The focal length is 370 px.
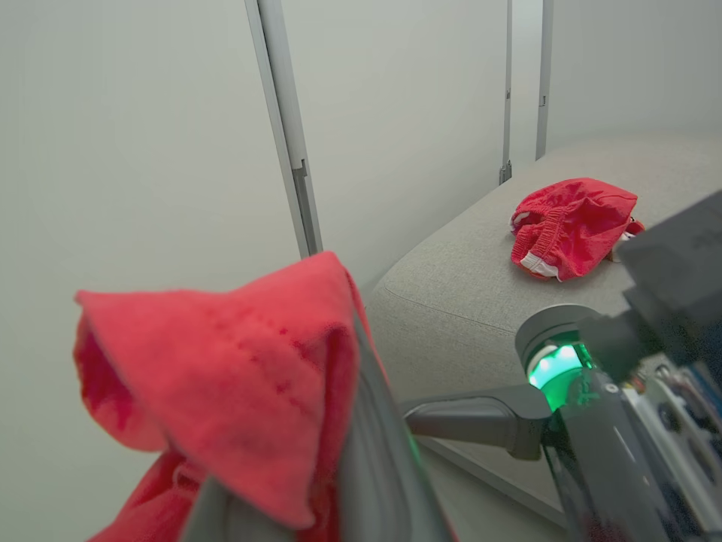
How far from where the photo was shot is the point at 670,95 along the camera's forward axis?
1.124 m

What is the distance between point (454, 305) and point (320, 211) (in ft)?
1.272

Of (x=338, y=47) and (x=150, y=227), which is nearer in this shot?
(x=150, y=227)

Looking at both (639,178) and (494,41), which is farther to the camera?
(494,41)

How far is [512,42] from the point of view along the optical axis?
54.34 inches

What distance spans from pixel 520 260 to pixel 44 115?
0.605m

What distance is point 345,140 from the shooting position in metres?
0.797

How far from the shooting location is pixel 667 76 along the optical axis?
110.5 centimetres

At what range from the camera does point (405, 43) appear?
0.902 meters

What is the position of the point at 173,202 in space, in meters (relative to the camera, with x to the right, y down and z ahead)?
(-0.278, -0.101, 0.518)

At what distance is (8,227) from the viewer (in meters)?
0.369

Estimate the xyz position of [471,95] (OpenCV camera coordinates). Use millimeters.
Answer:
(365, -582, 1246)

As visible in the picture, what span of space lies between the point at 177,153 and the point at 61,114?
5.86 inches

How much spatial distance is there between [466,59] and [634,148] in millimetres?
569

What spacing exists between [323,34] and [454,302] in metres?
0.564

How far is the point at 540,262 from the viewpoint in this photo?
0.458m

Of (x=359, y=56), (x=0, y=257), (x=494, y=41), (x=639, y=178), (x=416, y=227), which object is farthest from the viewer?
(x=494, y=41)

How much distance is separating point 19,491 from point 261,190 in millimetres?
549

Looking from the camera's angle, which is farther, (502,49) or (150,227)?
(502,49)

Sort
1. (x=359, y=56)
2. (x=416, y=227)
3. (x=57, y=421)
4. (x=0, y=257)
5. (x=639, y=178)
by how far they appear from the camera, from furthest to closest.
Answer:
(x=416, y=227)
(x=359, y=56)
(x=639, y=178)
(x=57, y=421)
(x=0, y=257)

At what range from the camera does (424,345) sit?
51.5cm

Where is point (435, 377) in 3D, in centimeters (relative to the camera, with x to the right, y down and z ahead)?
(9.9, 14.3, 51.6)

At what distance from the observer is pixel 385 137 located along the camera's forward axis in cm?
90.9
